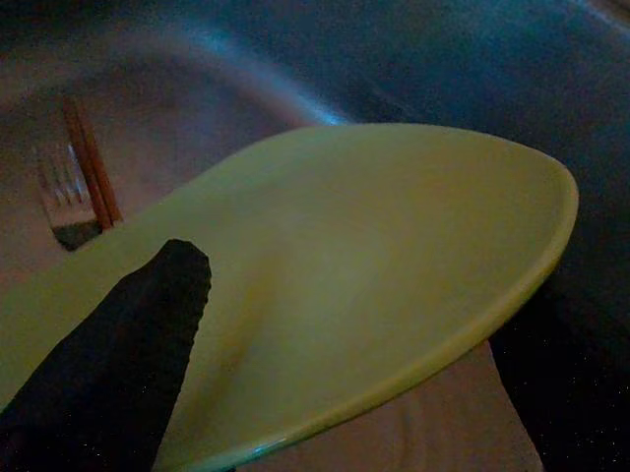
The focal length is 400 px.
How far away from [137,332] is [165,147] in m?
0.243

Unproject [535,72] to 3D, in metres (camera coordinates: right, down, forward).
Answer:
(0.137, -0.101, 0.244)

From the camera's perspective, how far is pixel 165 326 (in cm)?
7.3

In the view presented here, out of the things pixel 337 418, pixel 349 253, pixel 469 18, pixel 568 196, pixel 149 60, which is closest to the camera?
pixel 337 418

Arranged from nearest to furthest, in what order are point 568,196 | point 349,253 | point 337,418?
point 337,418 → point 568,196 → point 349,253

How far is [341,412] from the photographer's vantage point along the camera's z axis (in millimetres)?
61

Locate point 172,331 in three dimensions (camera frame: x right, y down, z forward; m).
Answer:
(-0.027, 0.019, 0.074)

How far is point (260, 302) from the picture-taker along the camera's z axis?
115 millimetres

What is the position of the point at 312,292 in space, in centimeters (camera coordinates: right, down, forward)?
(-0.1, 1.7, 11.4)

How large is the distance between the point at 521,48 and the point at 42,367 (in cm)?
28.3

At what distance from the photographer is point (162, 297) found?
7.4cm

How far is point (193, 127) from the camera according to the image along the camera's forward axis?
0.297 meters

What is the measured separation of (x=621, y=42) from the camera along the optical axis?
0.217 m

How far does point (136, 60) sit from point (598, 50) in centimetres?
31.7

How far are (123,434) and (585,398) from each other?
0.239 ft

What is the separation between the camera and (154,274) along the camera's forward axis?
3.06 inches

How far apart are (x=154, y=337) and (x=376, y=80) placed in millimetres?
276

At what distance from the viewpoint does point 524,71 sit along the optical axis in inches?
9.72

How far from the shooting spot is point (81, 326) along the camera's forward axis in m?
0.068

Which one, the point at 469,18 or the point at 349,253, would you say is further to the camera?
the point at 469,18

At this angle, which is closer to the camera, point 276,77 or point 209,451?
point 209,451

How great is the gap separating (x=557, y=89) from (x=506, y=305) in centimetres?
23.1

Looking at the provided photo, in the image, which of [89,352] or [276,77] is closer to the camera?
[89,352]
